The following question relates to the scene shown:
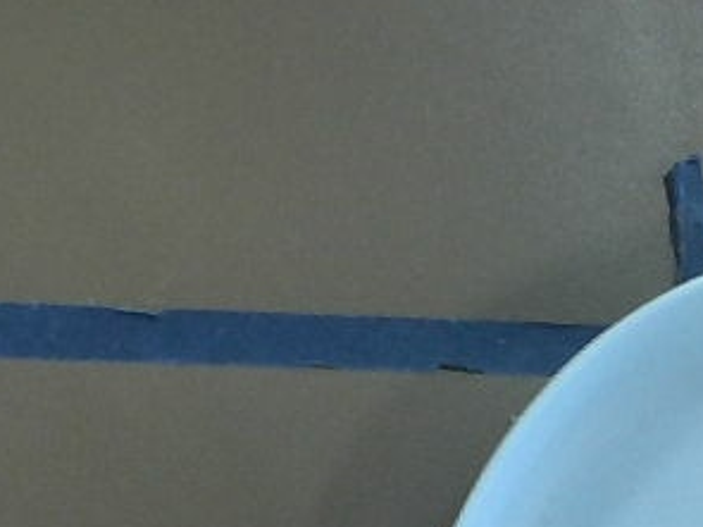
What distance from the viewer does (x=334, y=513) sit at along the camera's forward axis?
0.603ft

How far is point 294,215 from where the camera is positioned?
0.668 feet

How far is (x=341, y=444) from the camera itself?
18.9 cm

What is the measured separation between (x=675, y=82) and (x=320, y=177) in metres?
0.079

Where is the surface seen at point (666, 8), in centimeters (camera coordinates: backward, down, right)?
(-23.7, -5.5, 6.8)

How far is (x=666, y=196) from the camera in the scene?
0.715 feet

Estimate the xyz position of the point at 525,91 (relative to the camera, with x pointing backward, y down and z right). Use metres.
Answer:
(-0.223, -0.035, 0.035)

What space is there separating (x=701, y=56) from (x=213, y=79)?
10.3 centimetres

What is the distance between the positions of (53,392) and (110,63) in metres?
0.065

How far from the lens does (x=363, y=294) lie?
200 millimetres

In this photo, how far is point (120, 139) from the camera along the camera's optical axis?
20.4cm

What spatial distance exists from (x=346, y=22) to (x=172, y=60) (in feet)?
0.120

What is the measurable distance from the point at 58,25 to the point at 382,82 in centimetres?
6.5

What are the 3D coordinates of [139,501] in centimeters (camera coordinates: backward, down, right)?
(-18.0, 3.8, -3.4)

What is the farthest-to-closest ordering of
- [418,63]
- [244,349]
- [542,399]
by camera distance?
[418,63], [244,349], [542,399]

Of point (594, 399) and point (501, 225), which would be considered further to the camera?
point (501, 225)

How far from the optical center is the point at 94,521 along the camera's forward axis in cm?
17.8

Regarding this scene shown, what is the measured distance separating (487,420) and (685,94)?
8.4 centimetres

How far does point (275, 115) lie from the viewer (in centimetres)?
21.2

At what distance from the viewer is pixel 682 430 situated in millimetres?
188

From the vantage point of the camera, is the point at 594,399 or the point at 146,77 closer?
the point at 594,399

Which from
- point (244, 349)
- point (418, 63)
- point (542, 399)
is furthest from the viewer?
point (418, 63)
